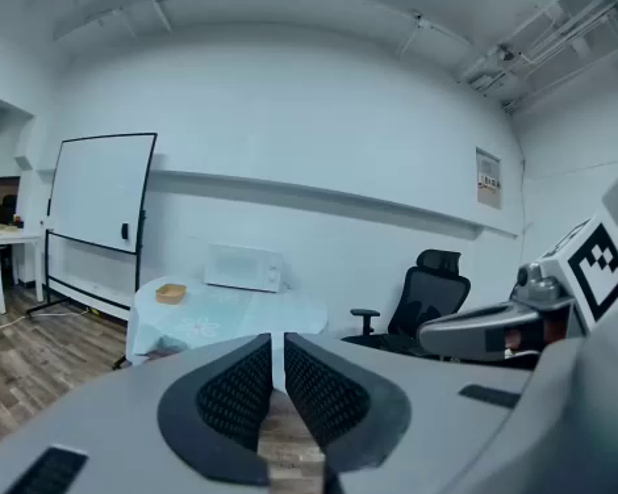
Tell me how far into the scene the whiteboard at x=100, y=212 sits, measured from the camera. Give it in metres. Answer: 0.988m
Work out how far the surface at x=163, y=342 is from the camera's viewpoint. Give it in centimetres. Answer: 51.9cm
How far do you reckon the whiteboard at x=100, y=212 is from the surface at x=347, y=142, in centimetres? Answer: 196.9cm
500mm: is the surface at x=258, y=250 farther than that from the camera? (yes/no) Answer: Yes
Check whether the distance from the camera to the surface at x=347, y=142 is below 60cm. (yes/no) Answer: No
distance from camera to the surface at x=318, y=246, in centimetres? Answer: 155.4cm
